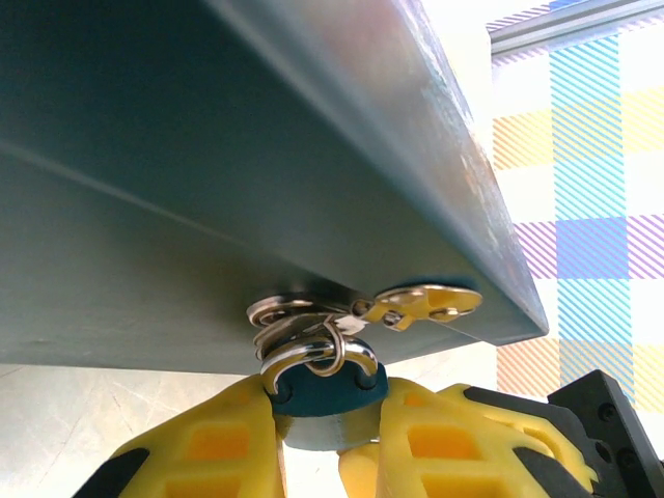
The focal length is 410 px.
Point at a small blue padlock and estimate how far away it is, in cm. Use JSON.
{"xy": [330, 399], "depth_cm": 7.8}
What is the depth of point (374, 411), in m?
0.08
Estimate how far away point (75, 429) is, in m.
0.11
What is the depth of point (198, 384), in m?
0.15
